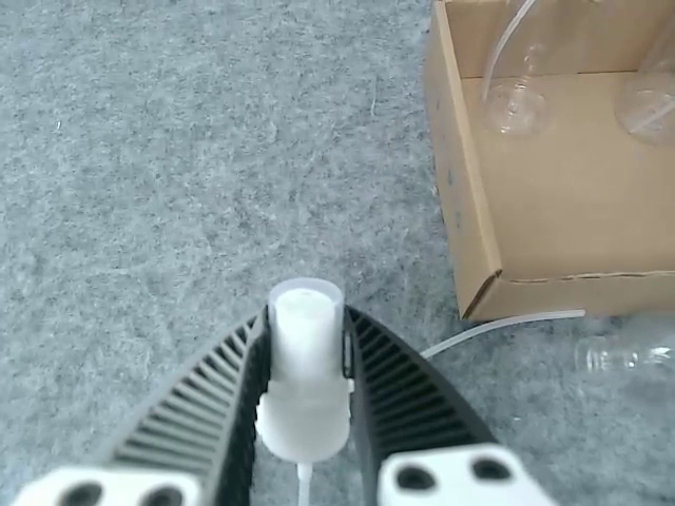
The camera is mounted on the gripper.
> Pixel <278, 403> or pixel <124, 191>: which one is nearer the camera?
pixel <278, 403>
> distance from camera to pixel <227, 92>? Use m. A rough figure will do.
0.35 meters
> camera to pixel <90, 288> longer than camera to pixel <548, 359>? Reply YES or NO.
YES
